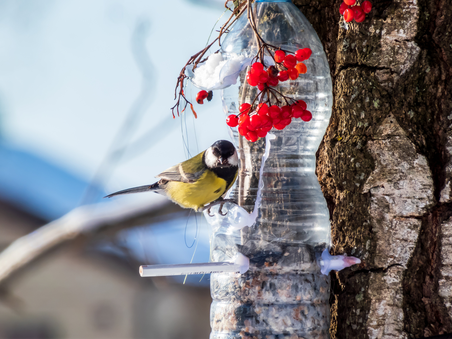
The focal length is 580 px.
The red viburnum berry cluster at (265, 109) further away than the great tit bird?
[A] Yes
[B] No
B

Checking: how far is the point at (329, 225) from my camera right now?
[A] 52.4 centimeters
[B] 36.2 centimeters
A

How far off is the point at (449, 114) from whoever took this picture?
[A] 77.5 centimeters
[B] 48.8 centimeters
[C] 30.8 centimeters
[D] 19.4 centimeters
B

